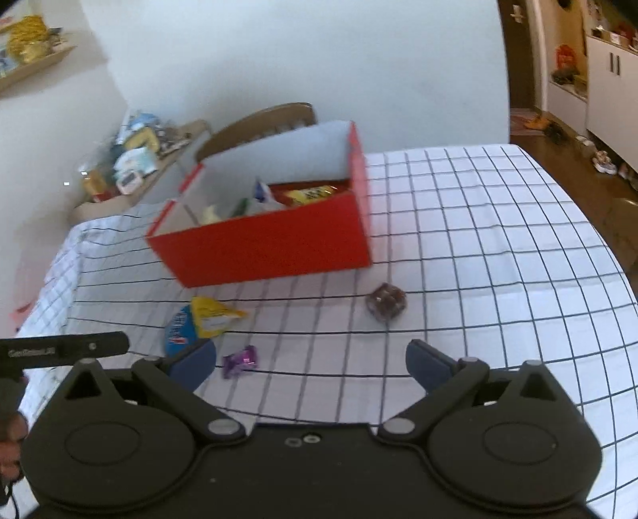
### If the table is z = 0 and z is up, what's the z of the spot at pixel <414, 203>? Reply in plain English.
Its height is 0.000m.

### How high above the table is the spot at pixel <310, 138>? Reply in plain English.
Its height is 0.090m.

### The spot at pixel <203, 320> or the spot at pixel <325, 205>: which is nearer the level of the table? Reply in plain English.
It's the spot at pixel <203, 320>.

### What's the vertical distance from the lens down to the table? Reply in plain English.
The camera is at 0.256m.

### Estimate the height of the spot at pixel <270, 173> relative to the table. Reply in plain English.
Its height is 0.046m.

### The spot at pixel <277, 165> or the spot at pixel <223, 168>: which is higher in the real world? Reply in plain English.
It's the spot at pixel <223, 168>.

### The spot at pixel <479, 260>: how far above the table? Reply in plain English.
It's 0.000m up.

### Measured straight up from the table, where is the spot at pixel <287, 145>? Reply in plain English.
Its height is 0.086m.

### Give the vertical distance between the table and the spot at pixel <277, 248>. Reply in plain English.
Its height is 0.053m.

